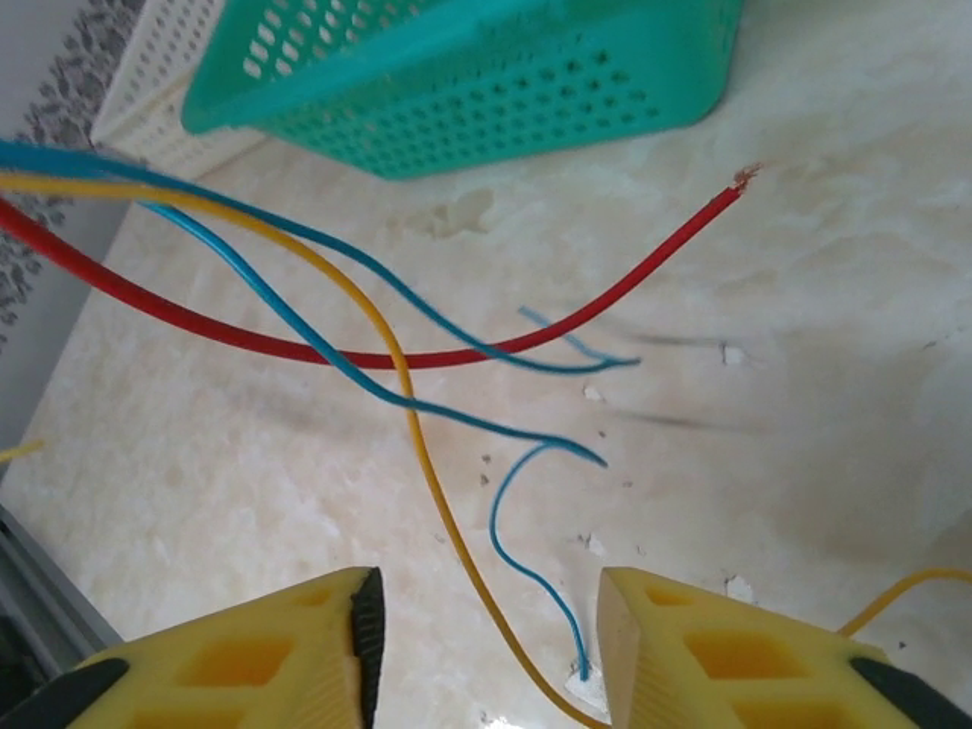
[request] What's the lateral misalignment of the teal basket at (400, 90) relative to the jaws?
[reply] left: 3.3 cm
[request] Where does the teal basket at (400, 90) lie vertically with respect to the gripper's line of approach, according to the wrist camera?
[reply] up: 7.0 cm
